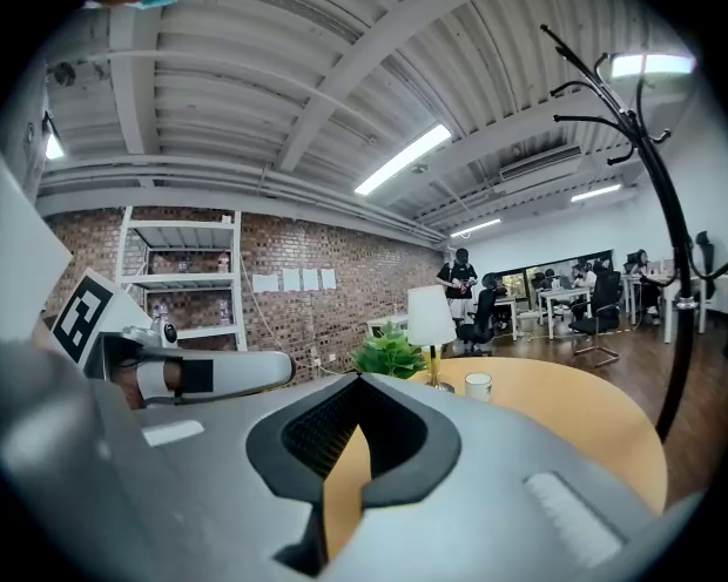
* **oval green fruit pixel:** Oval green fruit not found
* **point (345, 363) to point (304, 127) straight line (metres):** 3.0
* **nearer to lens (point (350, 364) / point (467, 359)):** point (467, 359)
